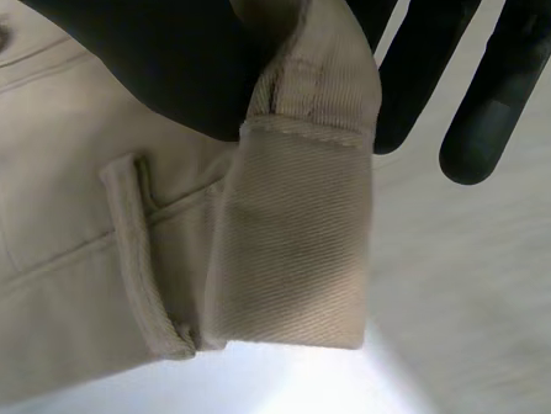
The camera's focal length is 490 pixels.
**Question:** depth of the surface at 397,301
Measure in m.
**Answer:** Approximately 0.658 m

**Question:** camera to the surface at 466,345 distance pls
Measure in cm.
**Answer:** Approximately 61.7 cm

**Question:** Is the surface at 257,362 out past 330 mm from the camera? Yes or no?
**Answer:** Yes

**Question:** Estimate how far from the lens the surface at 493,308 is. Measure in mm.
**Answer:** Approximately 595 mm

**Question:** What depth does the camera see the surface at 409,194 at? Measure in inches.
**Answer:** Approximately 25.0 in

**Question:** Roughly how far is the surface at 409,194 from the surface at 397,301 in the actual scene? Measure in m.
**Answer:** Approximately 0.147 m

